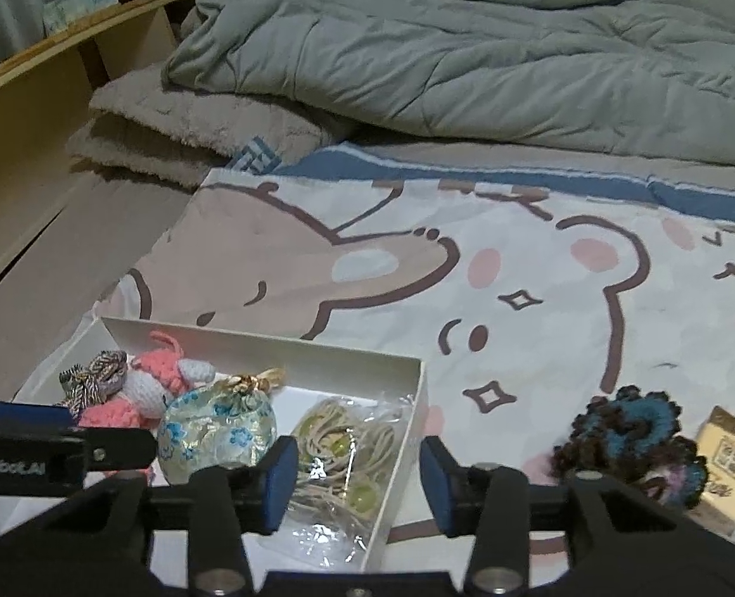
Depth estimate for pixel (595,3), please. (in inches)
28.0 in
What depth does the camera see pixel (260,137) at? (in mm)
641 mm
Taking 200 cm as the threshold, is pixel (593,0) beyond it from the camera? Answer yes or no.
no
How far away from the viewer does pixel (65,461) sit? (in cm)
12.8 cm
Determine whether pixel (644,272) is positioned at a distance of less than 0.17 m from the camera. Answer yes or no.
no
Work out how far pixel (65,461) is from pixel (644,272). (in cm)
43.1 cm
